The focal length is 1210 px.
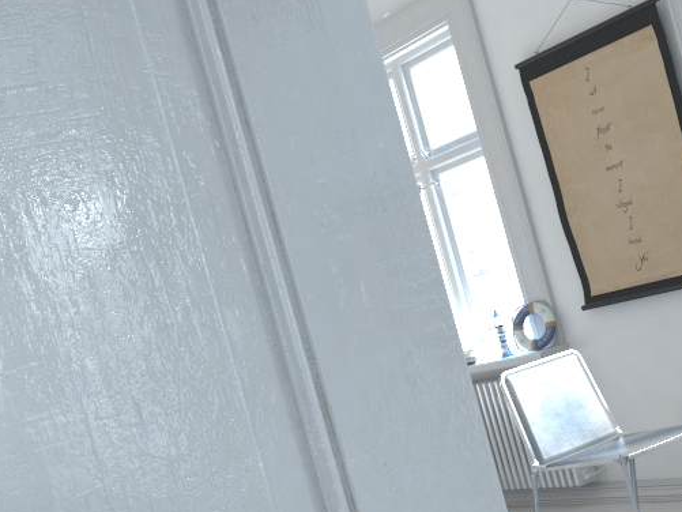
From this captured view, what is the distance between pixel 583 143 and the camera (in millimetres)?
5387

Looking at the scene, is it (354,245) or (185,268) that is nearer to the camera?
(185,268)

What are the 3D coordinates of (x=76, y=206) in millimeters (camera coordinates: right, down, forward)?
(-156, -30, 709)

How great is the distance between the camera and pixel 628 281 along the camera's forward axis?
5.34m

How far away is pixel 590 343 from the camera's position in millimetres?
5609

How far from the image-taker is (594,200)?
5.39 meters

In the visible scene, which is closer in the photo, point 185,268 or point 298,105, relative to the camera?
point 185,268

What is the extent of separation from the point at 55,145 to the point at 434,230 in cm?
576

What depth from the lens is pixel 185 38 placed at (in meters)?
0.79

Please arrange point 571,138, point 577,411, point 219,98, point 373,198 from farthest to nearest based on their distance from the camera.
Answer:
1. point 571,138
2. point 577,411
3. point 373,198
4. point 219,98

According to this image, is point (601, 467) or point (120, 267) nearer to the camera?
point (120, 267)

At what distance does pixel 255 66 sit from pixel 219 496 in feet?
0.92

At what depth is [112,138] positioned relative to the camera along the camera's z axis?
733mm

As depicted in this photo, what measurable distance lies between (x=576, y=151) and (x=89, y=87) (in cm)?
484

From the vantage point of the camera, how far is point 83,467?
2.22 feet

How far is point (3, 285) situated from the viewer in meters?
0.67

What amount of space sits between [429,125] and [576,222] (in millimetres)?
1165

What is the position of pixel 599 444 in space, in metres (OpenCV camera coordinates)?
(0.95, 0.70, 4.54)

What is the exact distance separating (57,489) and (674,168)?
183 inches

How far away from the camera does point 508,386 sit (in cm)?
448

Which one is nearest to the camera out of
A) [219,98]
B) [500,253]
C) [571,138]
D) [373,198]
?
[219,98]

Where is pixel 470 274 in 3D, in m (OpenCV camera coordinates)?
(0.66, 0.10, 6.32)

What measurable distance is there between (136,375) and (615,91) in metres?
4.72
